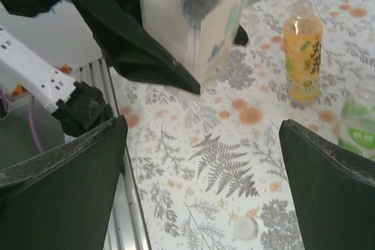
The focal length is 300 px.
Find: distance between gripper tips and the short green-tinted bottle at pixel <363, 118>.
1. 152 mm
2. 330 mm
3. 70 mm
2
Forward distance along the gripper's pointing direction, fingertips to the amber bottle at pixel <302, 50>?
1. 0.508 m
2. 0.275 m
2
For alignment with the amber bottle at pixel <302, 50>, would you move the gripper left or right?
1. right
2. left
1
